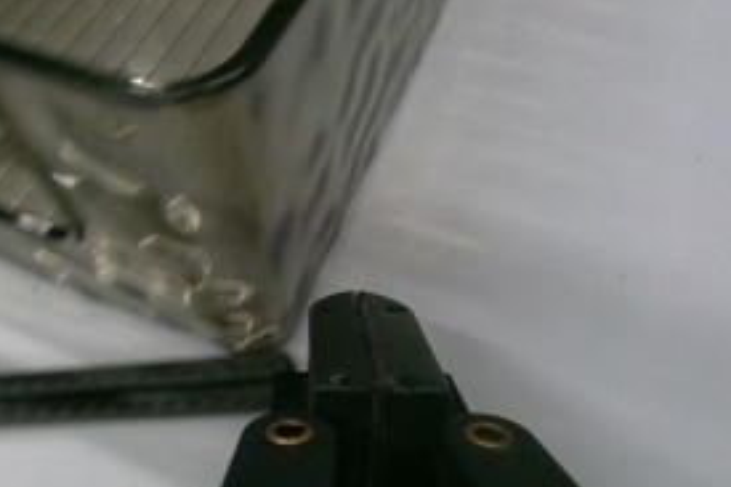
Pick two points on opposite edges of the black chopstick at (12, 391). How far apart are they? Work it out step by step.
True size ≈ 1.0 cm
Endpoints: (11, 373), (14, 421)
Size in pixels = √((14 − 11)² + (421 − 373)²) = 48 px
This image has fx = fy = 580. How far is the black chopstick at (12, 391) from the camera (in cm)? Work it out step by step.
Depth = focal length × true size / size in pixels = 580 × 1.0 / 48 = 12.1 cm
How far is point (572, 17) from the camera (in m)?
0.172
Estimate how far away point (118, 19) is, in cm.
18.2
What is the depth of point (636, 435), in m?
0.115
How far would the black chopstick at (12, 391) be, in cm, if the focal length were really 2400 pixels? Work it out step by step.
Depth = focal length × true size / size in pixels = 2400 × 1.0 / 48 = 50.0 cm
